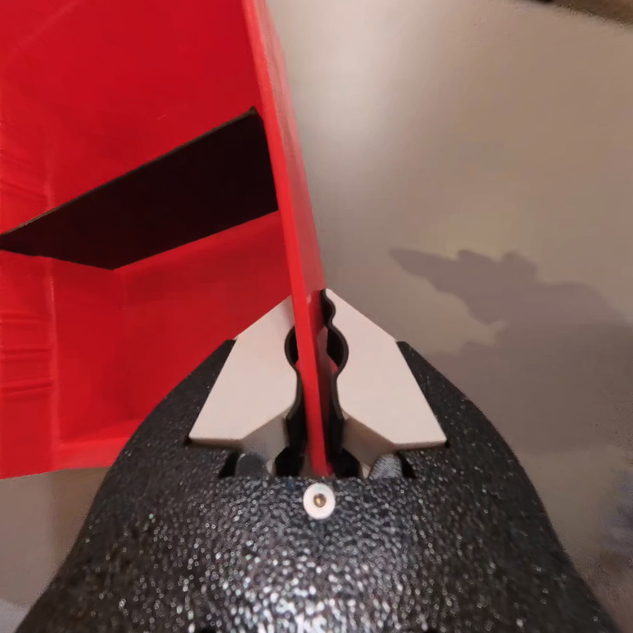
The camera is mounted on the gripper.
Query: is the black divider @ (154,212) closer than 30 centimetres to the camera
(Y/N)
Result: Y.
Query: Give me the range from the camera to the grey table @ (445,137).
Result: ~23.9 centimetres.
Query: Which of pixel (589,139) or the red bin @ (137,171) is the shorter distance from the camera?
Result: The red bin @ (137,171).
Query: What depth would a depth sensor at the camera report for pixel (455,242)?
Result: ~22.2 centimetres.
Query: What depth would a depth sensor at the camera report for pixel (473,189)?
Result: ~22.9 centimetres.
Query: Less than 46 centimetres between the lens and pixel (247,73)? (Y/N)
Result: Y.
